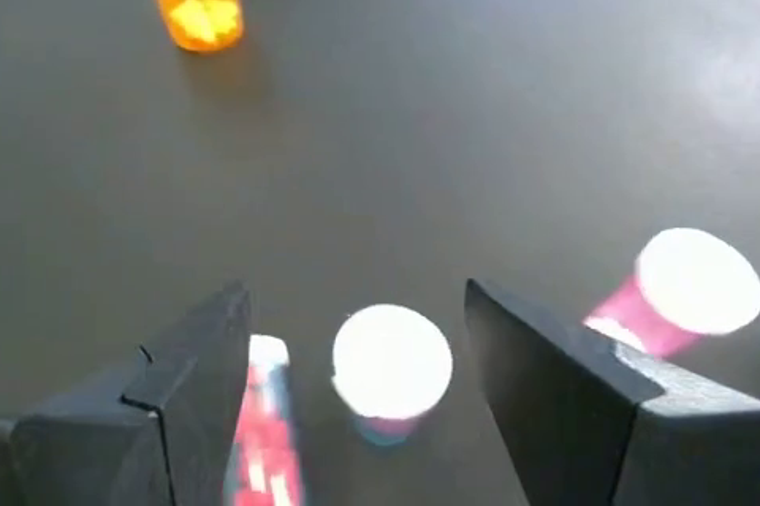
How far does the white cap lie from the point of view of this shot? Tell me briefly.
Roughly 12.4 cm from the viewpoint.
the white cap, width
Answer in a sentence.
I'd estimate 2.8 cm.
